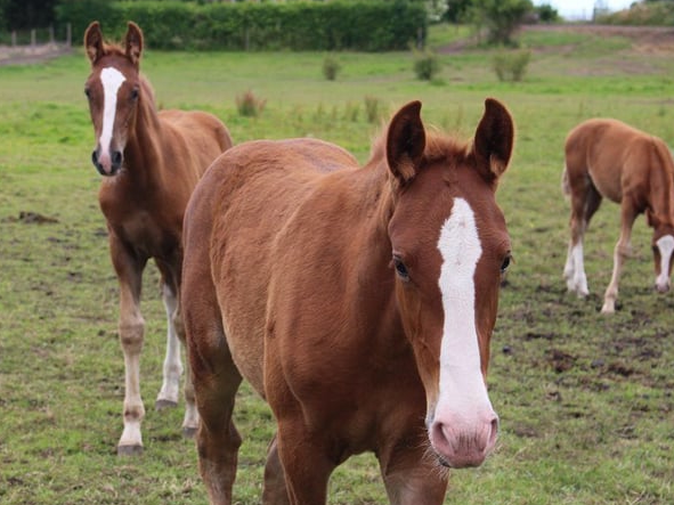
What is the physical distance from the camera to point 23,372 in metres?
6.92

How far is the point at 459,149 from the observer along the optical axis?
2.59m

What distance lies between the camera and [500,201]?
1339 centimetres

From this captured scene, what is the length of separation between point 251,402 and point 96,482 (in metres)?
1.52

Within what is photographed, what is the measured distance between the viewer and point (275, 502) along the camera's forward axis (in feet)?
12.8

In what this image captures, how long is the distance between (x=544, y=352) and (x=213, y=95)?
59.4 feet

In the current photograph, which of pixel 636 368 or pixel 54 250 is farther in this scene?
pixel 54 250

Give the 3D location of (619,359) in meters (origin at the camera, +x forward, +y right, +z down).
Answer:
(7.64, 2.14, 0.81)

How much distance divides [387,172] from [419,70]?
93.4ft

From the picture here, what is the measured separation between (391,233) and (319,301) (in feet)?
1.58

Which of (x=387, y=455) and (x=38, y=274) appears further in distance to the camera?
(x=38, y=274)

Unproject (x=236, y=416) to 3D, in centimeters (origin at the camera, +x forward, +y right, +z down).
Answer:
(624, -63, 103)

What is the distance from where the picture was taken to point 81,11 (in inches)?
1457

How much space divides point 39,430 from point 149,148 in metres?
1.87

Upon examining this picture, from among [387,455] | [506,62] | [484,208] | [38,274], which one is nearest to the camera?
[484,208]

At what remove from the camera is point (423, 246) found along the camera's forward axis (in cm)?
241

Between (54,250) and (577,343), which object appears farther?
(54,250)

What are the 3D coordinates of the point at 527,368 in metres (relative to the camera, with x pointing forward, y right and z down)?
(7.28, 1.38, 0.84)

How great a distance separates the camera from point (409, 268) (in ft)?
7.98

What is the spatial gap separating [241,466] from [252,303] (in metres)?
2.29

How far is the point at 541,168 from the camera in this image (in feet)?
52.6

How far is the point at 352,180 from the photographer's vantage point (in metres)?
3.11

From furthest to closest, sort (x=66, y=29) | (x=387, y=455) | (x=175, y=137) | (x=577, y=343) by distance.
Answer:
(x=66, y=29), (x=577, y=343), (x=175, y=137), (x=387, y=455)
